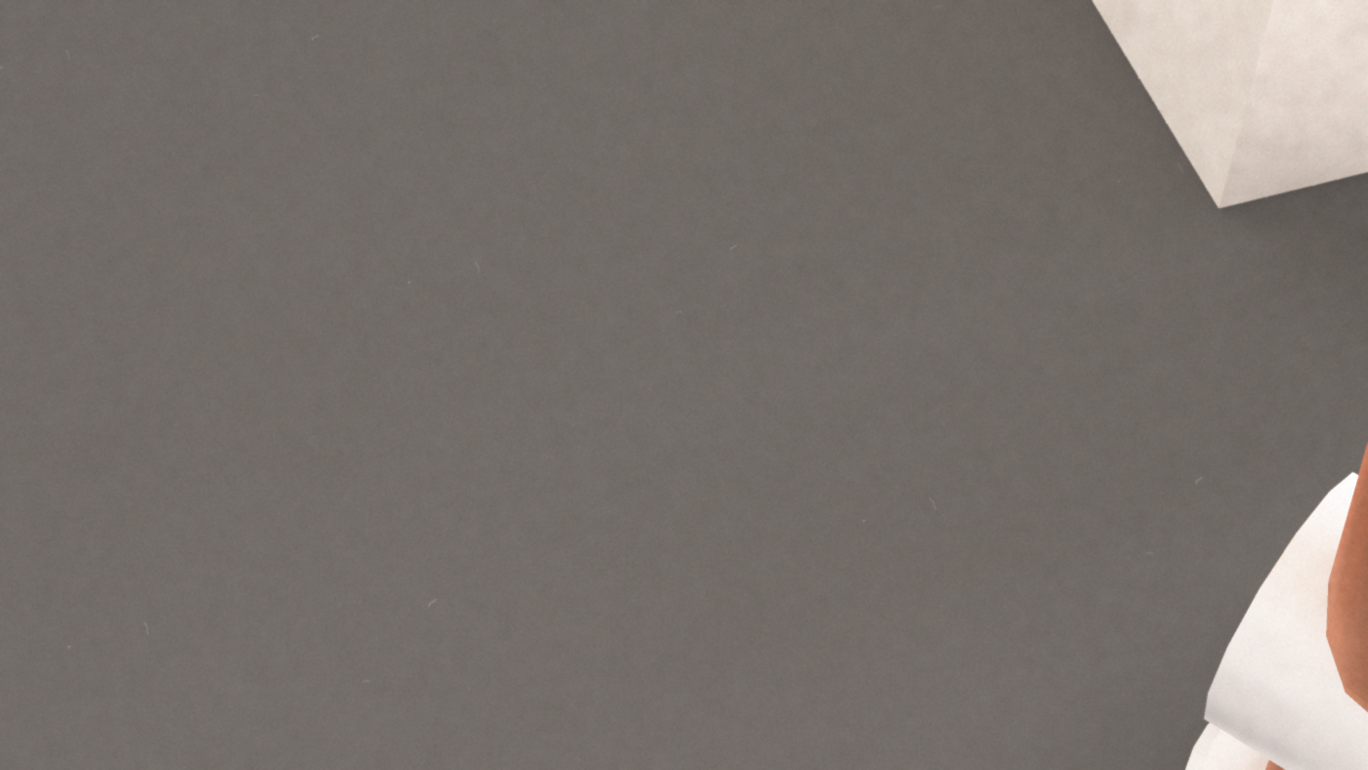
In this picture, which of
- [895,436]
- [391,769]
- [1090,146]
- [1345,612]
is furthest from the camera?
[1090,146]

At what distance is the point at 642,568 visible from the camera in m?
0.837

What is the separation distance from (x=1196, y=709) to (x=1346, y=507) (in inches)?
5.21

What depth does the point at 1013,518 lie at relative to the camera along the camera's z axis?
0.853m

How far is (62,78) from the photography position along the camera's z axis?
0.944 m

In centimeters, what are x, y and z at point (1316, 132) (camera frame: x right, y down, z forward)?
(19.1, -7.6, 91.6)

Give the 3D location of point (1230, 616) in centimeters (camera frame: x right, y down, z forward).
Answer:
(15.0, 6.3, 83.5)

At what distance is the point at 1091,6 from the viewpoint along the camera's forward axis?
38.71 inches

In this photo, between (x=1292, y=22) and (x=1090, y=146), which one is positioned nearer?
(x=1292, y=22)

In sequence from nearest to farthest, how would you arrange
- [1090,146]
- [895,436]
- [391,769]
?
[391,769] → [895,436] → [1090,146]

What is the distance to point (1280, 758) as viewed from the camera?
2.320ft

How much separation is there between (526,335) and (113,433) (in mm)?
122

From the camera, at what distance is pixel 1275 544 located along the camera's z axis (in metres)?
0.851

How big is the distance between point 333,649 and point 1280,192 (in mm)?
328

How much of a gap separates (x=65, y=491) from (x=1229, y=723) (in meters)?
0.332

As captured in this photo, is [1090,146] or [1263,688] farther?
[1090,146]

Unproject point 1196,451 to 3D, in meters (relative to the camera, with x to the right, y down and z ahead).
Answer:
(0.147, 0.019, 0.871)

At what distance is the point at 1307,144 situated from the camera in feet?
3.017

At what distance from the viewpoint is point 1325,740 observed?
27.17 inches

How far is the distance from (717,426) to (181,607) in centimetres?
16.0

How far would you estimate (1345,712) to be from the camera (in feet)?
2.244

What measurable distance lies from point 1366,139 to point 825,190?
6.53 inches
